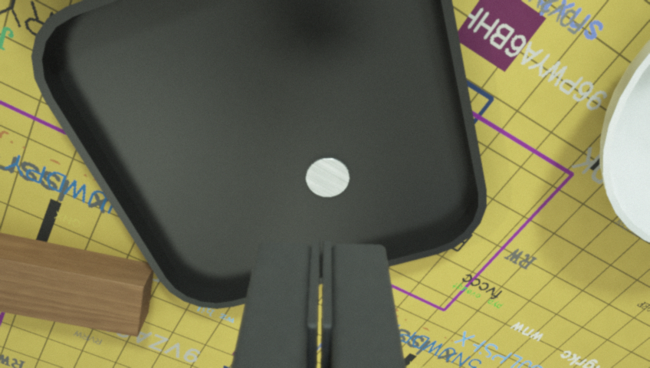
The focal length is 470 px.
- What's the depth of the tray located at (254, 120) in this frame, in cm?
- The tray located at (254, 120) sits about 23 cm away.
- The coin located at (327, 176) closer than 15 cm to the lens?
- no
- Find the difference in distance from the camera, the surface at (412, 258) versus the surface at (257, 12). [cm]
- Estimated 5 cm.
- camera distance: the block located at (73, 285) less than the surface at (510, 38)?
- no
